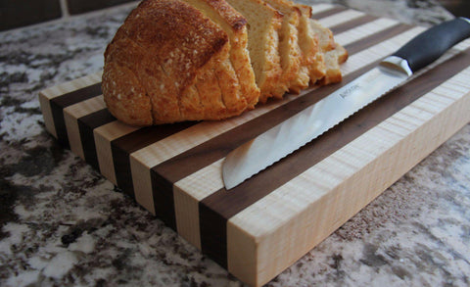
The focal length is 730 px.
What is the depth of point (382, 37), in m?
0.927
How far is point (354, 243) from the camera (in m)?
0.651
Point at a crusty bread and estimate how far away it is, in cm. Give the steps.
Pixel: (309, 46)
Edge pixels: (301, 4), (315, 82)
Span in pixels = sqrt((315 - 301)^2 + (82 - 4)^2) = 79 px
Actual span: about 8.5 cm
Depth = focal length * actual span / span in pixels = 730 * 8.5 / 79 = 78.5 cm
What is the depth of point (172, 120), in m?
0.707
